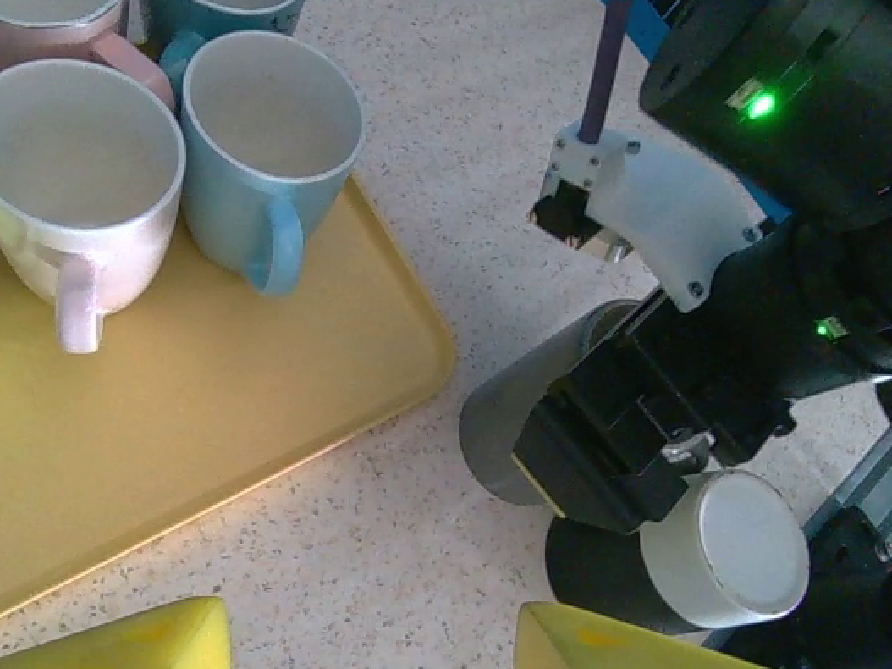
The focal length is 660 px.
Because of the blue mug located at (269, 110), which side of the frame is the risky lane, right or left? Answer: Left
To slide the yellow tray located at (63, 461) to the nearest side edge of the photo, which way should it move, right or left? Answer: Left
